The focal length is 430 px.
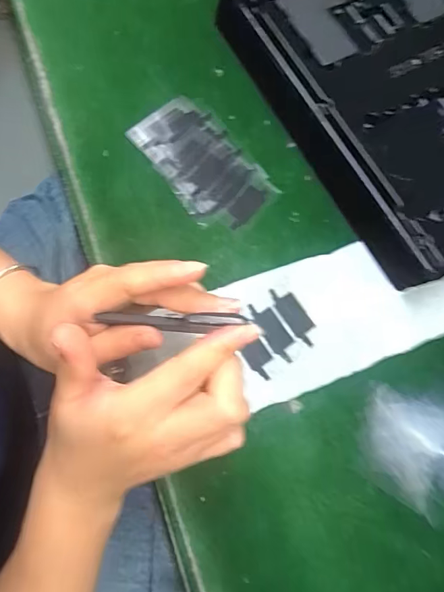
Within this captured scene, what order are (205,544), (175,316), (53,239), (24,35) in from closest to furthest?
1. (175,316)
2. (205,544)
3. (24,35)
4. (53,239)

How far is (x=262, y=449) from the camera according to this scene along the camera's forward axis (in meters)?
0.318

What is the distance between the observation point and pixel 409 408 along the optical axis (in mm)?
341

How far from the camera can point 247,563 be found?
1.007 ft

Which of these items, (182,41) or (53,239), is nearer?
(182,41)

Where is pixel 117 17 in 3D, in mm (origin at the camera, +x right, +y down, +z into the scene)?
(-96, -258, 352)

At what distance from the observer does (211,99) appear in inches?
14.22

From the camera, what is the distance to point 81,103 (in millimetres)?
341

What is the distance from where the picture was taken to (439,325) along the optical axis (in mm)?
358

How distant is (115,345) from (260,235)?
0.161 metres

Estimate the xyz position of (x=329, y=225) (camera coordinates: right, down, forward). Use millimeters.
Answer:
(88, -62, 356)

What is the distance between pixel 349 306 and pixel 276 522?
15.9 cm

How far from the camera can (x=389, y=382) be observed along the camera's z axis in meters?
0.342

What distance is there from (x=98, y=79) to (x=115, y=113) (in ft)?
0.124

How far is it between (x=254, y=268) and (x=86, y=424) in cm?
17.6

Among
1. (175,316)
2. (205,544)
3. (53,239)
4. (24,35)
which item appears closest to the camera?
(175,316)

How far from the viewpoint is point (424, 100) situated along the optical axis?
0.332 meters

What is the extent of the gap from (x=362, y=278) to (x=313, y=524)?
17.7 cm

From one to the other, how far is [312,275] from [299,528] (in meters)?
0.173

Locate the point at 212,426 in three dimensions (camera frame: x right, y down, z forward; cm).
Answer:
(-0.6, 5.8, 21.1)

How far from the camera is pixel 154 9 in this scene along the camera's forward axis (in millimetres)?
356

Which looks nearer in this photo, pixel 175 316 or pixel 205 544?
pixel 175 316

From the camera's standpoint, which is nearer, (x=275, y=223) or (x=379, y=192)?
(x=379, y=192)
